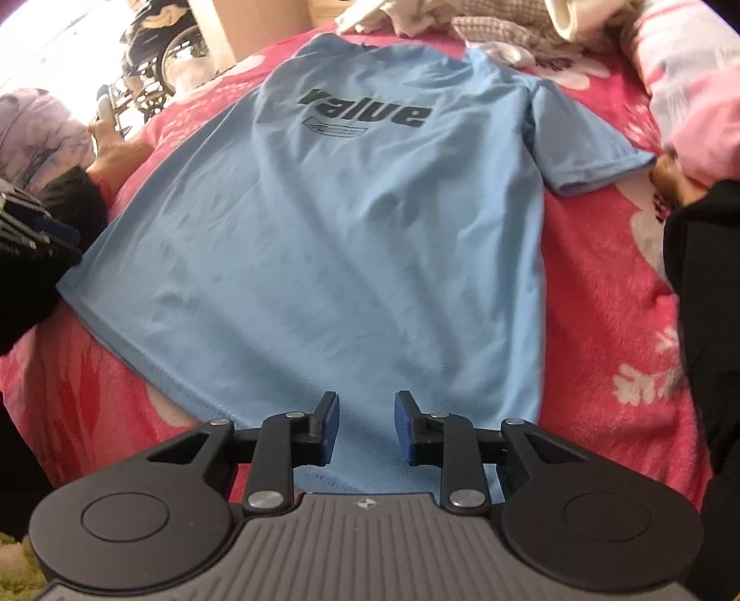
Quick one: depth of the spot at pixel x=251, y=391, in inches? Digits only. 8.2
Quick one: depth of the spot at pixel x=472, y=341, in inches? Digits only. 7.8
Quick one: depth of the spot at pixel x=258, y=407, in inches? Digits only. 7.9
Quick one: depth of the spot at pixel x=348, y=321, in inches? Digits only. 8.6
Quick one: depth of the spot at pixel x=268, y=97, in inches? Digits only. 15.0
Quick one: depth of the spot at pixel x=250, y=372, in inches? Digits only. 8.4
